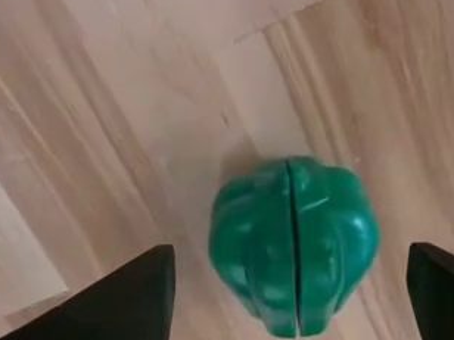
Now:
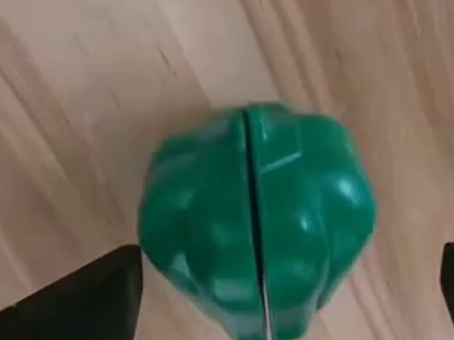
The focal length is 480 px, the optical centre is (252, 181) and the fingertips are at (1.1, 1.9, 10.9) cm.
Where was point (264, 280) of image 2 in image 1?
[300, 289]
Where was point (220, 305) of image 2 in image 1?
[267, 306]
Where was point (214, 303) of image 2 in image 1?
[263, 305]
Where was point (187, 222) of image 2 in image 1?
[247, 245]
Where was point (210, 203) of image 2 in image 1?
[263, 232]
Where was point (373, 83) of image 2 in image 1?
[381, 142]
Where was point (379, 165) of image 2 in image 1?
[384, 202]
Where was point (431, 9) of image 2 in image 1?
[426, 91]
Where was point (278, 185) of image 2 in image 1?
[312, 220]
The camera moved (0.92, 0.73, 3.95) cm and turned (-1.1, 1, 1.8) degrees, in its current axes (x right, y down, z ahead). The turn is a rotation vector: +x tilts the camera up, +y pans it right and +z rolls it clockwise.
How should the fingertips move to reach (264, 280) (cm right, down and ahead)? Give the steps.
Same point in image 1: (300, 289)
Lens distortion: small
Without the rotation = (300, 289) rotated by (1.1, -1, -1.8) degrees = (295, 278)
Shift in x = 295 - 264 = 31 px
Pixels from centre = 295 - 252 = 43 px
Depth = (focal length * move right - pixels from centre * move ahead) / shift = (480 * 0.92 - 43 * 3.95) / 31 = (441.6 - 169.85) / 31 = 271.75 / 31 = 8.8 cm
Right of the camera = (x - centre x) * depth / focal length = (264 - 252) * 8.8 / 480 = 0.2 cm
Down from the camera = (y - centre y) * depth / focal length = (280 - 181) * 8.8 / 480 = 1.8 cm
Offset = (right, down, depth) - fingertips = (0.2, 1.8, 8.8) - (1.1, 1.9, 10.9) = (-0.9, -0.1, -2.1) cm
Between the fingers? yes
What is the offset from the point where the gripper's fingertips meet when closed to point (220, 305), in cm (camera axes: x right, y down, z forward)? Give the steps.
Same point in image 1: (267, 306)
Lens distortion: small
Without the rotation = (267, 306) rotated by (1.1, -1, -1.8) degrees = (262, 296)
Shift in x = 262 - 220 = 42 px
Pixels from centre = 262 - 252 = 10 px
Depth = (focal length * move right - pixels from centre * move ahead) / shift = (480 * 0.92 - 10 * 3.95) / 42 = (441.6 - 39.5) / 42 = 402.1 / 42 = 9.6 cm
Right of the camera = (x - centre x) * depth / focal length = (220 - 252) * 9.6 / 480 = -0.6 cm
Down from the camera = (y - centre y) * depth / focal length = (305 - 181) * 9.6 / 480 = 2.5 cm
Offset = (right, down, depth) - fingertips = (-0.6, 2.5, 9.6) - (1.1, 1.9, 10.9) = (-1.7, 0.6, -1.3) cm
Between the fingers? yes
